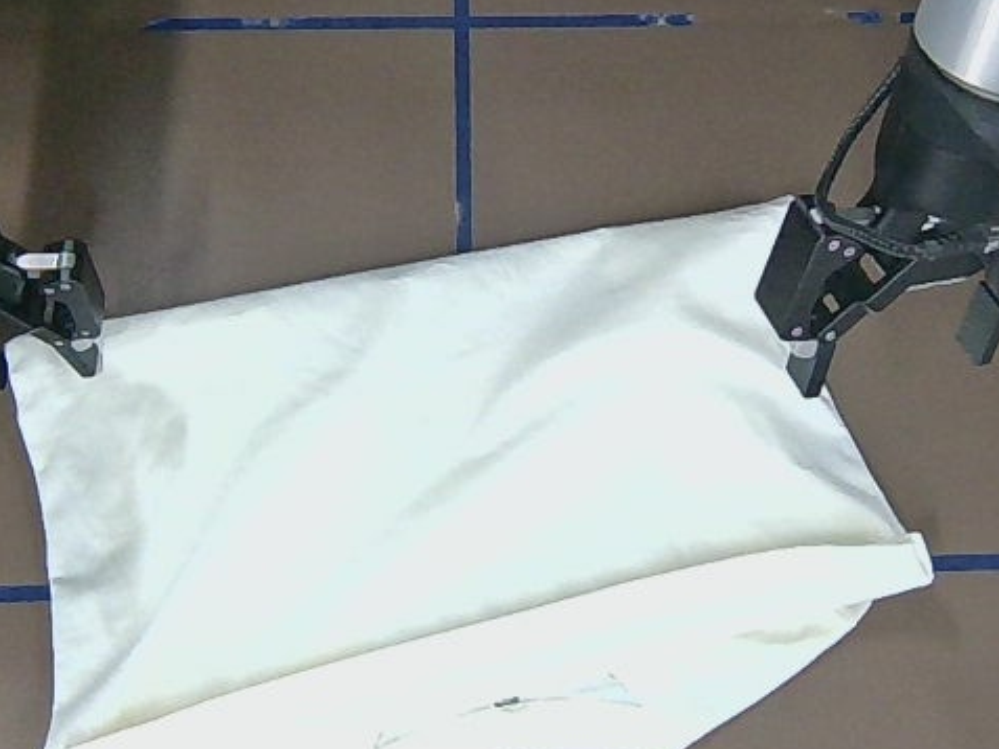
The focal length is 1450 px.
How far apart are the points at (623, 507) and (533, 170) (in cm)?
24.5
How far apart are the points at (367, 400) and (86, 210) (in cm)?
23.2
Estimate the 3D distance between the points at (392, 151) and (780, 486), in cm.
34.1
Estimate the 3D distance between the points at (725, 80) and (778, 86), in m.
0.04
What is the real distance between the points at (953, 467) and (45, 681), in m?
0.54
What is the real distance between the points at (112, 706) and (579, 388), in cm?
31.5
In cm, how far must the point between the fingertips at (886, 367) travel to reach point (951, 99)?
17.2
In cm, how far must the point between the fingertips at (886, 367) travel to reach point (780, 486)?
17.9
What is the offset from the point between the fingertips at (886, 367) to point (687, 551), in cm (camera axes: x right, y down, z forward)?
-8.1, 10.4, 15.6
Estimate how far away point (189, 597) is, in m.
0.80
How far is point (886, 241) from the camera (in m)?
0.60
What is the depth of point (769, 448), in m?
0.85
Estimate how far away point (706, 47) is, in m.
1.01
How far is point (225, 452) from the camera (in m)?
0.84
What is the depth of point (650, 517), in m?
0.84
